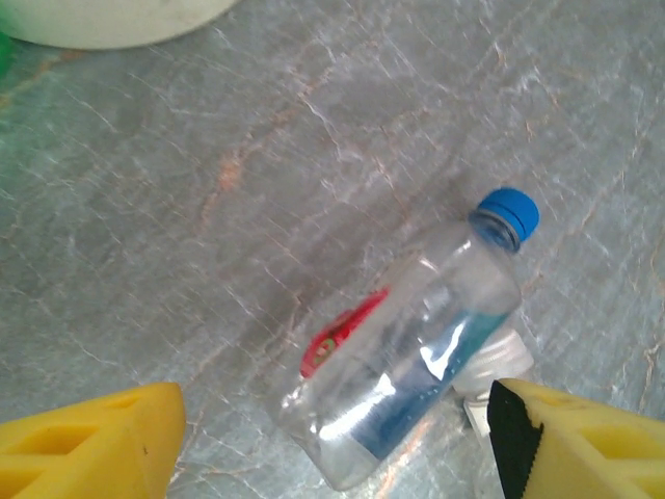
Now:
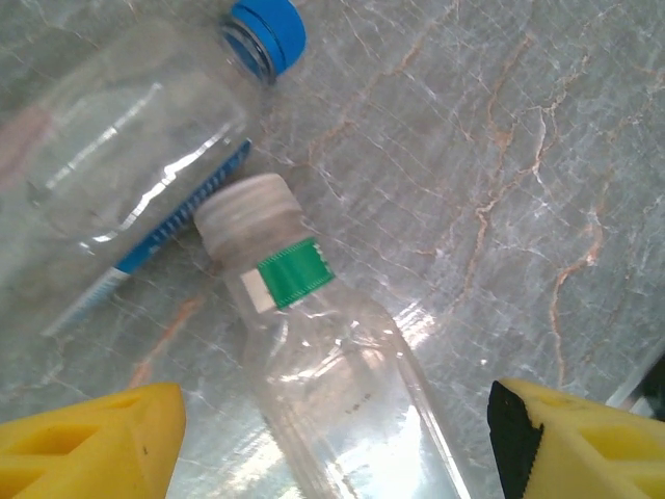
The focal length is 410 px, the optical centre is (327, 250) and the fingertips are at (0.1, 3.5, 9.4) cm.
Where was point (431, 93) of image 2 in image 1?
[604, 249]
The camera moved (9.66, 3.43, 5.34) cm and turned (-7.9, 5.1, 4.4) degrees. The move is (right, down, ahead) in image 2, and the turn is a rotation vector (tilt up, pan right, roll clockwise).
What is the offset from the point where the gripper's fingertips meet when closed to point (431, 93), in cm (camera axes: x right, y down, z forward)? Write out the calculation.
In image 1: (604, 249)
Lens distortion: small
Corrected for the turn = (604, 249) rotated by (7.9, -5.1, -4.4) degrees = (554, 175)
Parallax in x = 554 - 431 = 123 px
Pixels from centre = 554 - 327 = 227 px
Depth = (focal length * move right - pixels from centre * move ahead) / parallax = (410 * 9.66 - 227 * 5.34) / 123 = (3960.6 - 1212.18) / 123 = 2748.42 / 123 = 22.3 cm
Right of the camera = (x - centre x) * depth / focal length = (431 - 327) * 22.3 / 410 = 5.7 cm
Down from the camera = (y - centre y) * depth / focal length = (93 - 250) * 22.3 / 410 = -8.5 cm
From the fingertips = (right, down, depth) - fingertips = (5.7, -8.5, 22.3) - (0.1, 3.5, 9.4) = (5.6, -12.0, 12.9) cm
Is that point where the fingertips would close? no
